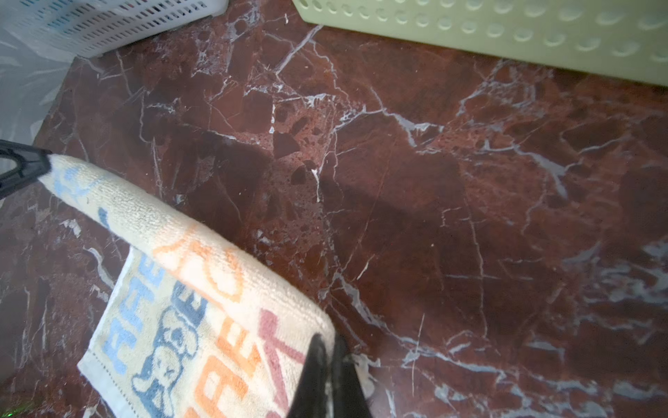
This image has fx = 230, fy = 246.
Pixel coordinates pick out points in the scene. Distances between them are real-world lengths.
[request] Compute the norm of the vector from the spot at pixel [60, 112] to the spot at pixel [589, 388].
[reply] 65.5 centimetres
[request] Is the spot at pixel [271, 249] out past 26 centimetres from the camera?
[reply] No
[request] Let me know how far beyond the spot at pixel [603, 54] the spot at pixel [60, 112] sits along the viewing direction.
[reply] 25.1 centimetres
[request] Which object lies further away from the lens, the spot at pixel [539, 114] or the spot at pixel [238, 189]?
[reply] The spot at pixel [238, 189]
[request] Find the depth of the spot at pixel [466, 133].
[reply] 15.8 centimetres
[request] How far do you reckon the spot at pixel [603, 54] is from the spot at pixel [238, 189]?
[reply] 25.4 centimetres
[request] Check: the spot at pixel [589, 388] nearer than 9 centimetres to camera?
[reply] No
[request] Estimate the true distance between the spot at pixel [466, 133] and the spot at pixel [539, 114].
[reply] 4.0 centimetres
